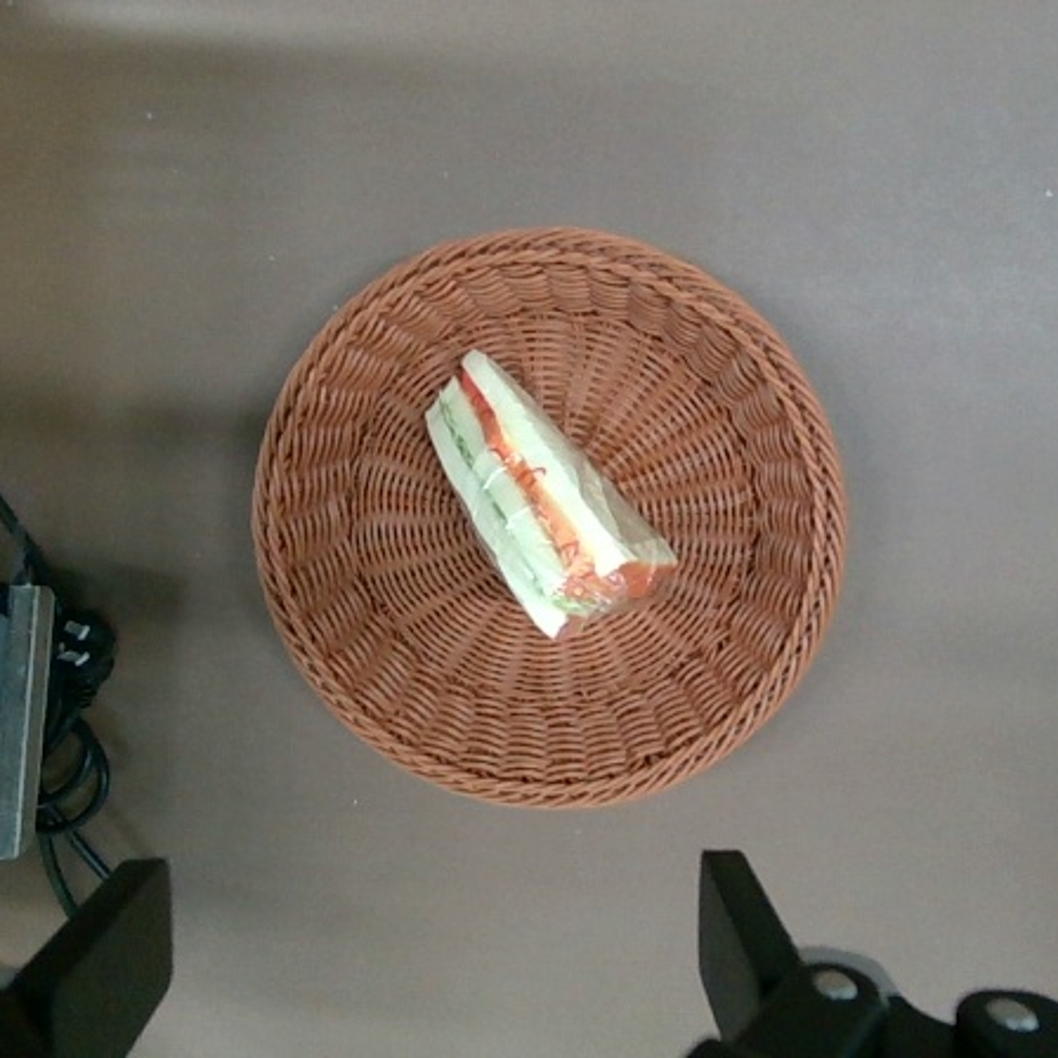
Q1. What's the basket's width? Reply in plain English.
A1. The basket is roughly 29.1 centimeters across.

